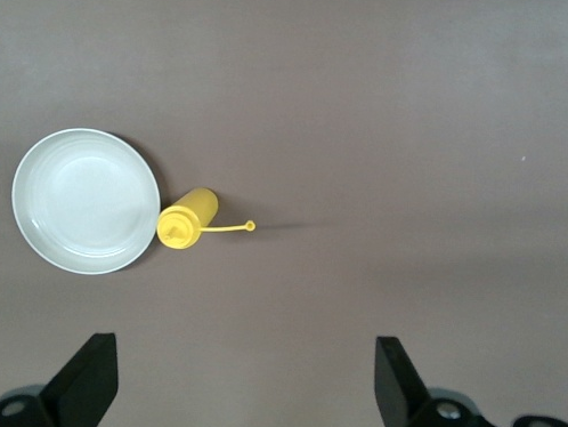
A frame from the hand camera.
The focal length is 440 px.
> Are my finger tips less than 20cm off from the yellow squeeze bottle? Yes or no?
no
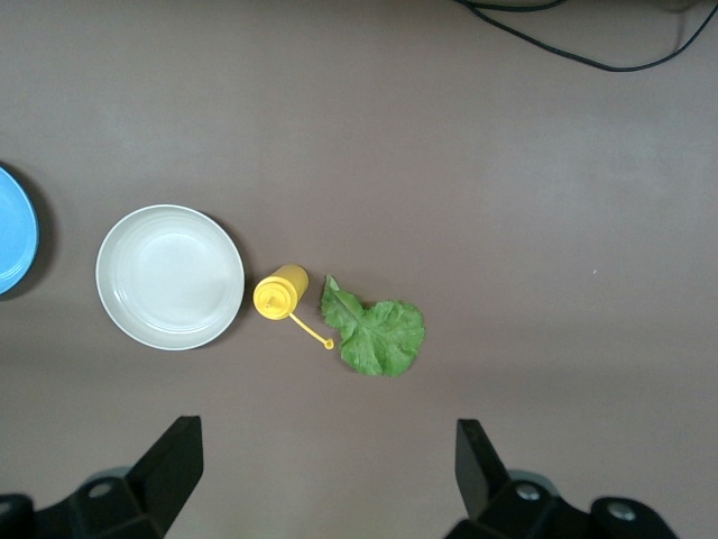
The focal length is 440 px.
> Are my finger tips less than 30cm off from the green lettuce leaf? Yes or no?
no
